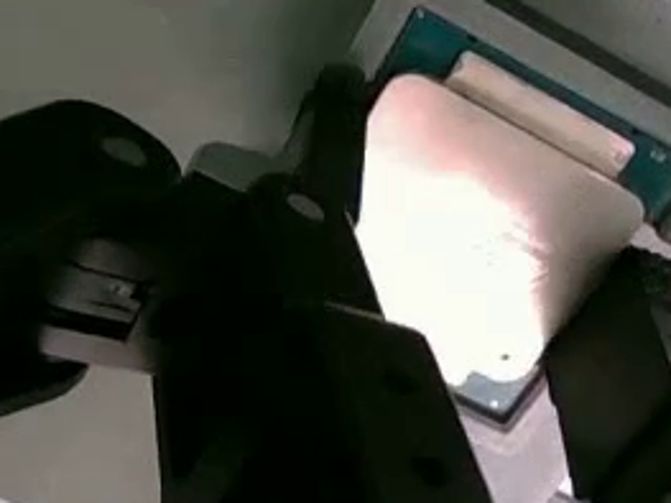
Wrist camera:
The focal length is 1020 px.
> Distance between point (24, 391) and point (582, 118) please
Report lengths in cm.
8.2 centimeters
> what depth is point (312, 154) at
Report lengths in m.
0.125 meters
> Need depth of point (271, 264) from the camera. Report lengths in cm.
9.9 centimeters
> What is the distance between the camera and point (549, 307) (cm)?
15.1 centimeters
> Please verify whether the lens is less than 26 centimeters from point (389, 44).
Yes
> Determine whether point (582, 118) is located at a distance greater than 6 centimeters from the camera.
Yes
